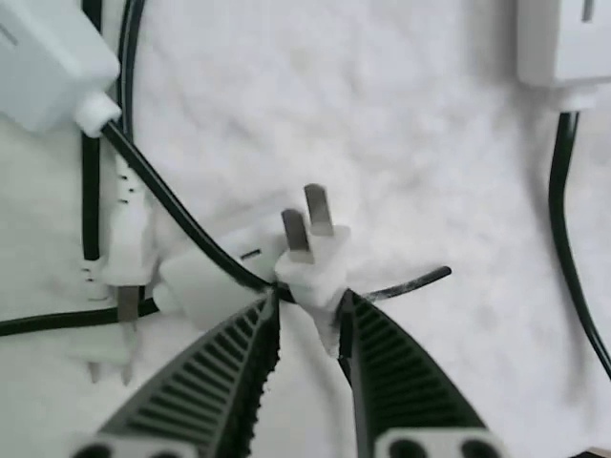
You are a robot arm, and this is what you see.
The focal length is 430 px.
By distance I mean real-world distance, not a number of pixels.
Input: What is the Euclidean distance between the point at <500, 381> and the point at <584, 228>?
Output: 7.0 cm
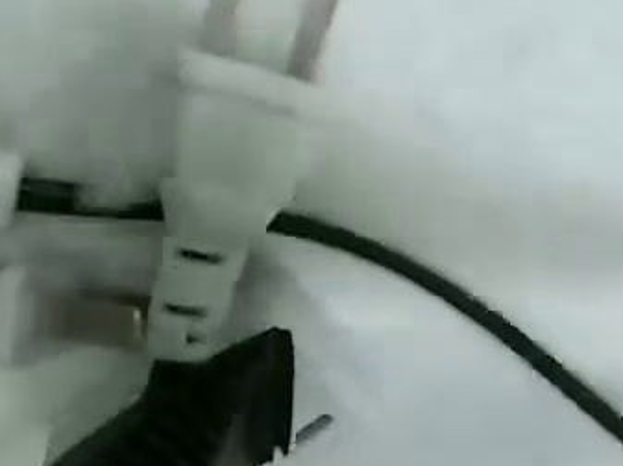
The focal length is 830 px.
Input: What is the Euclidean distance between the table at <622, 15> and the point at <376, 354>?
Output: 6.2 cm
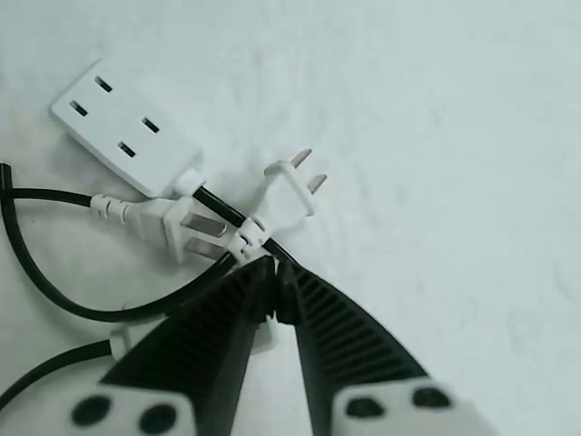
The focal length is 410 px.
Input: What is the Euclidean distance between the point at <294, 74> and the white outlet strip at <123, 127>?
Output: 7.2 cm
